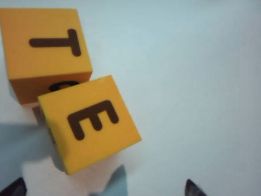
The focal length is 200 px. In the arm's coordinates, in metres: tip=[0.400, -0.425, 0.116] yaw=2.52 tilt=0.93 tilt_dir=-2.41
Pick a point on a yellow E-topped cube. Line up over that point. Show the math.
Yellow E-topped cube: pixel (89, 126)
Spot straight below the gripper: (85, 187)
Error right in the picture ≈ -0.008 m (measured parallel to the ground, though from here the point appears right of the landing spot)
Error up in the picture ≈ 0.034 m
Picture right, in the arm's axes = (cos(yaw), sin(yaw)) = (cos(2.52), sin(2.52)) = (-0.813, 0.582)
Picture up, in the arm's axes = (-sin(yaw), cos(yaw)) = (-0.582, -0.813)
Move = error right × picture right + error up × picture up = -0.008 × (-0.813, 0.582) + 0.034 × (-0.582, -0.813) = (-0.013, -0.032) m
Goal = tip + move = (0.400, -0.425) + (-0.013, -0.032) = (0.387, -0.457) m
Length of the move = √((-0.013)² + (-0.032)²) = 0.035 m
Lined up to begin with (within 0.02 m)? 0.035 ≥ 0.02, so no
